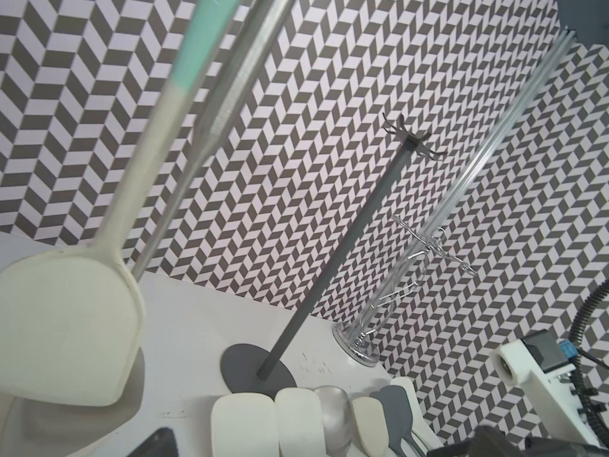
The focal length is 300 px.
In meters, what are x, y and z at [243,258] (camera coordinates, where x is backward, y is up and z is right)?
(-0.645, -0.064, -0.127)

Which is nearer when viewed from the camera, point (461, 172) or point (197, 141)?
point (197, 141)

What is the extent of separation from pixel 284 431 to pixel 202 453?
4.28 inches

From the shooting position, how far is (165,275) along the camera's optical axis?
0.572 m

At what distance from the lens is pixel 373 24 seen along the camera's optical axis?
570 millimetres

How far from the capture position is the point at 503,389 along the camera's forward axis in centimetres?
66.5

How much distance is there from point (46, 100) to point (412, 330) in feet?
2.945

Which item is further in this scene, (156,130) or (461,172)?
(461,172)

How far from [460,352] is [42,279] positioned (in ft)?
2.779

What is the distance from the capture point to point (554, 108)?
2.634 ft

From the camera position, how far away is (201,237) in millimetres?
580

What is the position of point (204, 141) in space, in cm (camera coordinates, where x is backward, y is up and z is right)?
(-20.1, 5.1, -6.3)

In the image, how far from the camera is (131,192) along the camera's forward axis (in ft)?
0.661

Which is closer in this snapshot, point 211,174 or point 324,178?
point 211,174

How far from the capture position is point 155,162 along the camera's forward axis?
0.654 ft

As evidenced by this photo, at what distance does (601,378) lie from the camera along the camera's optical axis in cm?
56.0

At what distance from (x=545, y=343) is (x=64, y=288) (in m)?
0.371

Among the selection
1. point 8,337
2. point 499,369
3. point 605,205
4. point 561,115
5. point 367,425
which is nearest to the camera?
point 8,337

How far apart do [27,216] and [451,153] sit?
2.948 ft

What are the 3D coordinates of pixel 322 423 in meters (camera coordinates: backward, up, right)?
(-0.423, -0.272, 0.028)

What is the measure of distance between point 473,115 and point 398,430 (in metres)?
0.733

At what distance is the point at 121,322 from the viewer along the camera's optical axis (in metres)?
0.213

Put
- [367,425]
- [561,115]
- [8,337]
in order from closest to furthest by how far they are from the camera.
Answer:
[8,337] < [367,425] < [561,115]
